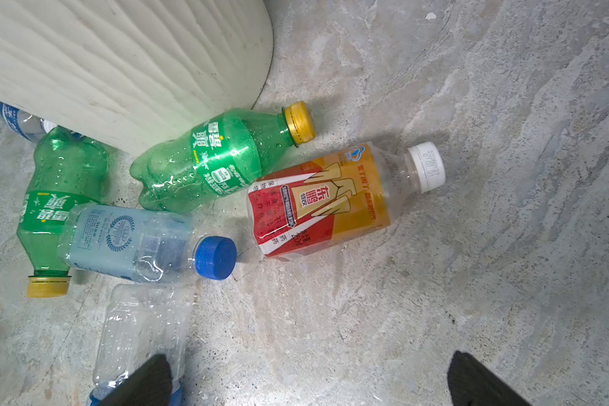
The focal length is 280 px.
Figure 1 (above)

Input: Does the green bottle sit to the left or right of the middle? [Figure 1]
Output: Left
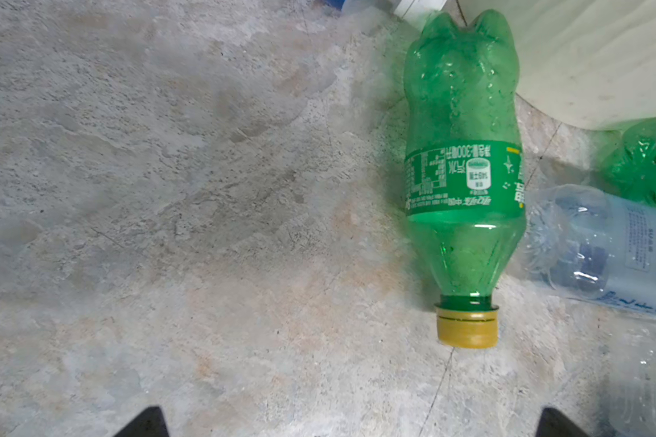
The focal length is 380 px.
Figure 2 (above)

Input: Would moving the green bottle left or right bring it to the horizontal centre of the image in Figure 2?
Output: Left
